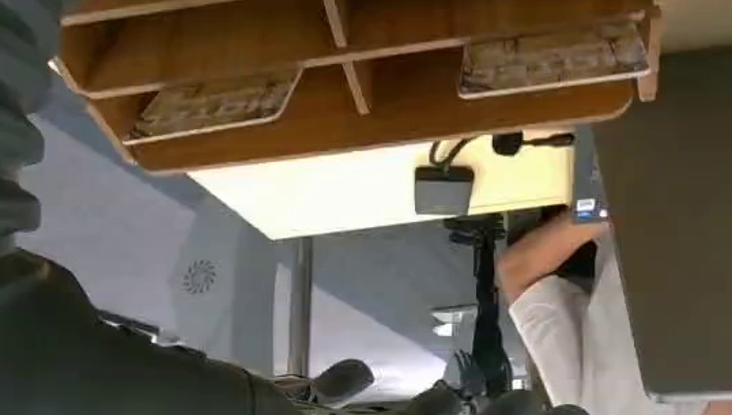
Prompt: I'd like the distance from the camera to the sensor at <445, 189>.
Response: 52.3 cm.

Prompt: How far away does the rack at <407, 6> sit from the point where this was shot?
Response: 21.0 cm.

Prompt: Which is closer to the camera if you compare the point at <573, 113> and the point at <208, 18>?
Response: The point at <573, 113>.

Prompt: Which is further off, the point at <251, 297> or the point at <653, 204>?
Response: The point at <251, 297>.

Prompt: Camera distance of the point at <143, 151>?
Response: 25.4 cm.

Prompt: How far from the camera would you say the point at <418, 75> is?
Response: 23.5 cm.

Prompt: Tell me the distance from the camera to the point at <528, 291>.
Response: 93.3 cm.

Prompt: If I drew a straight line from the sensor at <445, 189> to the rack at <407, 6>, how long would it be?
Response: 32.3 cm.

